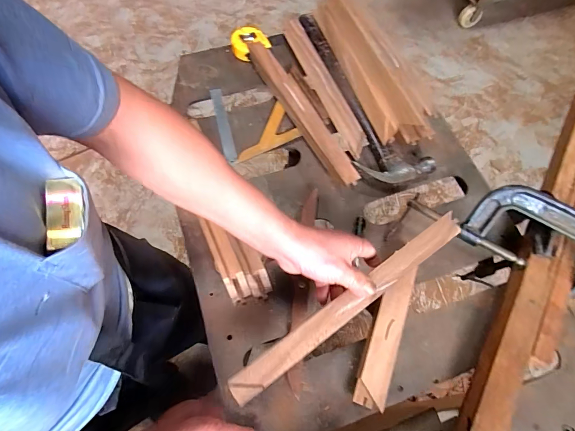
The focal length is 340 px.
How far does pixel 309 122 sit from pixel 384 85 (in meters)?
0.146

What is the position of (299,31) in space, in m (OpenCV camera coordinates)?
(0.022, -0.351, 0.642)

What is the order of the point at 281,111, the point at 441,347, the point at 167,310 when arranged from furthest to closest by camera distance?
the point at 281,111, the point at 167,310, the point at 441,347

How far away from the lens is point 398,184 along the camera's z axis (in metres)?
0.559

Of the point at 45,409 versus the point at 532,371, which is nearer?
the point at 45,409

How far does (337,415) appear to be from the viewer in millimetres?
432

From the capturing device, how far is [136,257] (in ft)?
1.705

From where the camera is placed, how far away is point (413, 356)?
1.525ft

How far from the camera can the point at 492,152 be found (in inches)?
61.15

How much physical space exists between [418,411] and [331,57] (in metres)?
0.590

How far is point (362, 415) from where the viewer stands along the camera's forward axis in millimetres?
431

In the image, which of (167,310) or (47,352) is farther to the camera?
(167,310)

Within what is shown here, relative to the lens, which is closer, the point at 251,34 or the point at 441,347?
the point at 441,347

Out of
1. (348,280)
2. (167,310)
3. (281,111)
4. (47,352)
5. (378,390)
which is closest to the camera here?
(47,352)

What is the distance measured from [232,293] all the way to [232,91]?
0.382 meters

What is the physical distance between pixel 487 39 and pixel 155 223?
1968 mm

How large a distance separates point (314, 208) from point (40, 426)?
1.331 feet

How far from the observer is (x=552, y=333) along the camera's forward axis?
447 millimetres

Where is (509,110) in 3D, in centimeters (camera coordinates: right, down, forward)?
(108.4, -51.1, 164.4)

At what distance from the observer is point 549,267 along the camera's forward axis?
474 mm

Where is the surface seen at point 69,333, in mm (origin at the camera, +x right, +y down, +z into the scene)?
(-172, 93, 266)

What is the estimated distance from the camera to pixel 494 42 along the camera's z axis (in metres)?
1.832

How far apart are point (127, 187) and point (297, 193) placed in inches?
45.23
